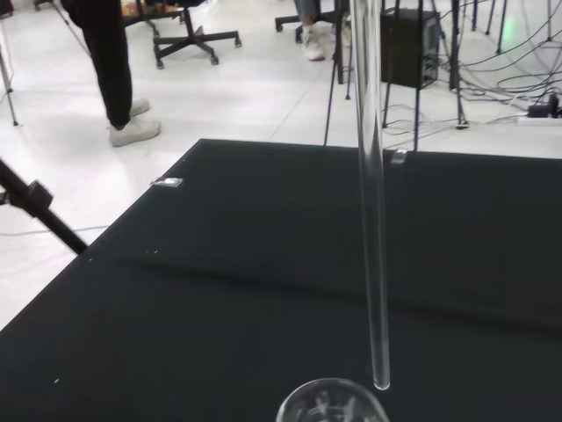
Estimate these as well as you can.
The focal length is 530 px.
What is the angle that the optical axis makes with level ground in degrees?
about 33°

